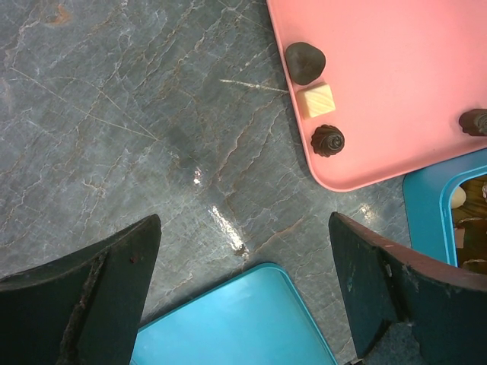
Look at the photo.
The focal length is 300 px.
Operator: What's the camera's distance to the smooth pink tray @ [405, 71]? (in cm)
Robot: approx. 26.8 centimetres
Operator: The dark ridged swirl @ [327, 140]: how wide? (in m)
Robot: approx. 0.028 metres
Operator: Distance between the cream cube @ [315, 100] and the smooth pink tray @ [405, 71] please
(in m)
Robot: approx. 0.093 metres
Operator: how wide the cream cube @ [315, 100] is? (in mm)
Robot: approx. 29 millimetres
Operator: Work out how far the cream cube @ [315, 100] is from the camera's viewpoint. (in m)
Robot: approx. 0.250 metres
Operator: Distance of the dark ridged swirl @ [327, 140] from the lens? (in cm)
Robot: approx. 25.8 centimetres
